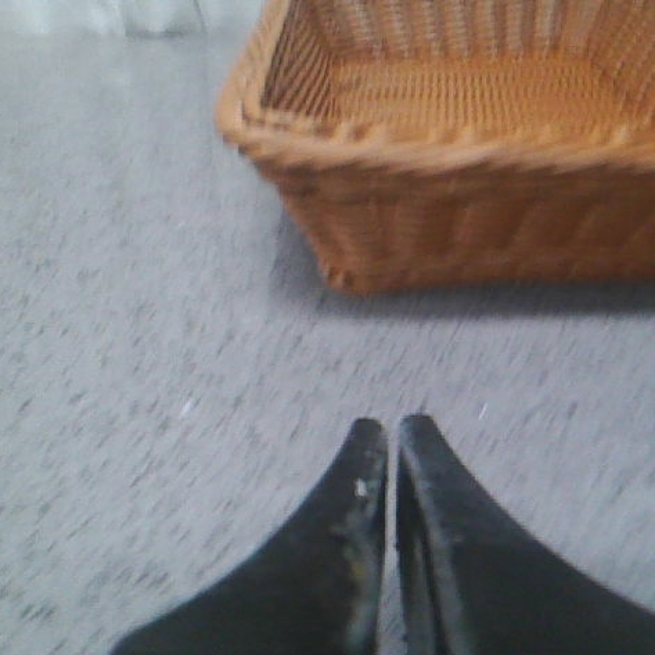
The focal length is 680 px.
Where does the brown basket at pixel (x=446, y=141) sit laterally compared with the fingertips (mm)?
17mm to the right.

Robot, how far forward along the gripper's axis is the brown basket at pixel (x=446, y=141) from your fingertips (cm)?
9.7cm.

